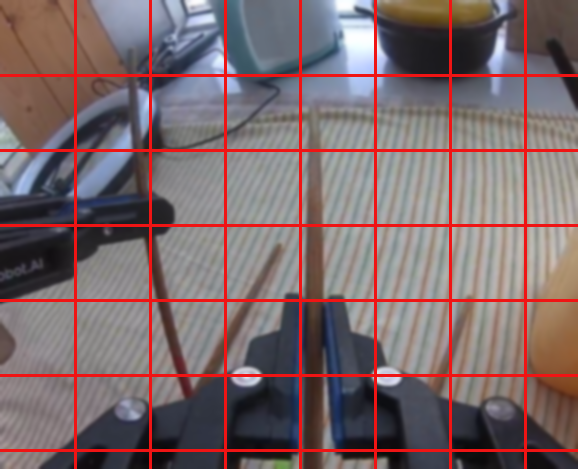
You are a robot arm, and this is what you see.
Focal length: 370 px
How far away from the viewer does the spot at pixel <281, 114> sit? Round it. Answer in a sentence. From where the picture was taken, the spot at pixel <281, 114> is about 0.39 metres away.
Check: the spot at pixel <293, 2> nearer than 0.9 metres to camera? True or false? True.
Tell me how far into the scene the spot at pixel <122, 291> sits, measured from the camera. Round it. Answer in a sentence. From where the picture was taken, the spot at pixel <122, 291> is about 0.31 metres away.
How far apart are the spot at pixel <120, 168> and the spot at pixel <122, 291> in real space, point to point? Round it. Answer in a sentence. In the real scene, the spot at pixel <120, 168> and the spot at pixel <122, 291> are separated by 0.12 metres, point to point.
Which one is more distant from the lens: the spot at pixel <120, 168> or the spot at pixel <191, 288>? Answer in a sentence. Comparing the spot at pixel <120, 168> with the spot at pixel <191, 288>, the object at greater depth is the spot at pixel <120, 168>.
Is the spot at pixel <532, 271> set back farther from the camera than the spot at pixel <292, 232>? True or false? False.
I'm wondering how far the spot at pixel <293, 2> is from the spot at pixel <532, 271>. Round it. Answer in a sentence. The vector from the spot at pixel <532, 271> to the spot at pixel <293, 2> has a length of 0.39 metres.
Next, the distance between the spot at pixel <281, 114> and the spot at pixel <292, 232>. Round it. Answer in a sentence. The distance from the spot at pixel <281, 114> to the spot at pixel <292, 232> is 0.16 metres.
